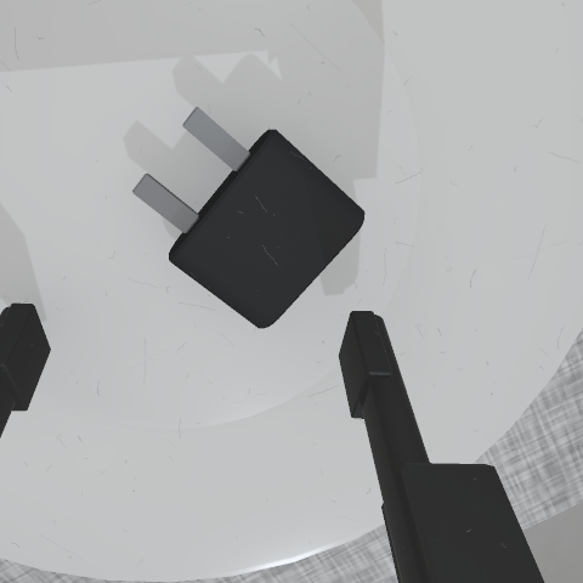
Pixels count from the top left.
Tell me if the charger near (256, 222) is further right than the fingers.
yes
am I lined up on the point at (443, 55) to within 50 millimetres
no
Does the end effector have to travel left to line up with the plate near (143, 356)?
yes
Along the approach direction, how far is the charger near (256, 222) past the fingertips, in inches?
Estimated 0.4 inches.
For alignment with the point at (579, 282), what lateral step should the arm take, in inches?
That's 4.6 inches to the right.
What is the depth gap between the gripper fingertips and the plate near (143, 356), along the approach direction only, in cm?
Roughly 0.5 centimetres ahead of the tips.
